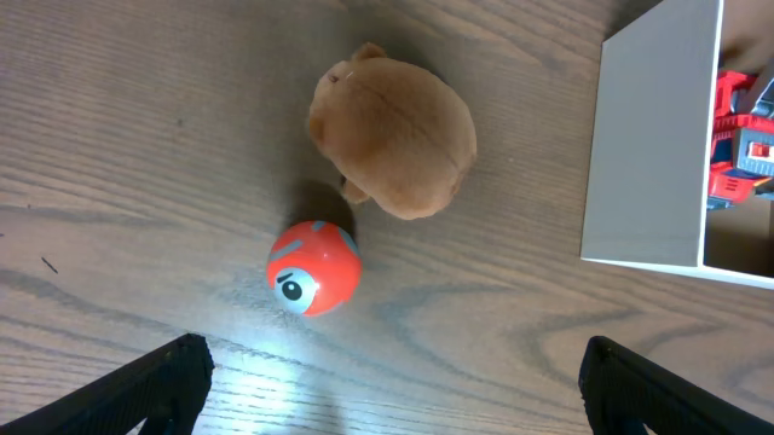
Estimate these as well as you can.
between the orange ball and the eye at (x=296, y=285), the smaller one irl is the eye.
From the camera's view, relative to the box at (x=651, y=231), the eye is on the left.
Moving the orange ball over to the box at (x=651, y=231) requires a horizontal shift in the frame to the right.
